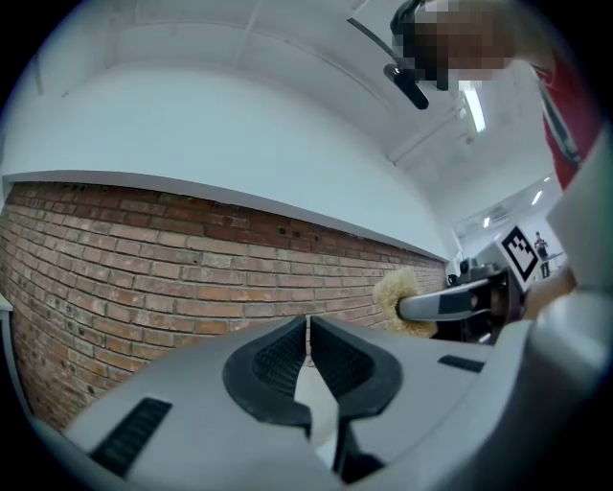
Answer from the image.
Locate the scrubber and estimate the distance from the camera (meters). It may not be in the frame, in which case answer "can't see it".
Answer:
(387, 289), 0.142 metres
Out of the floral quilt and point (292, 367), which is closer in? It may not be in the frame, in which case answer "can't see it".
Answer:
can't see it
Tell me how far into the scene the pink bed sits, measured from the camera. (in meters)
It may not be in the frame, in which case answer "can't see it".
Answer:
can't see it
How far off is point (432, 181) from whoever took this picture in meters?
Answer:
2.499 metres
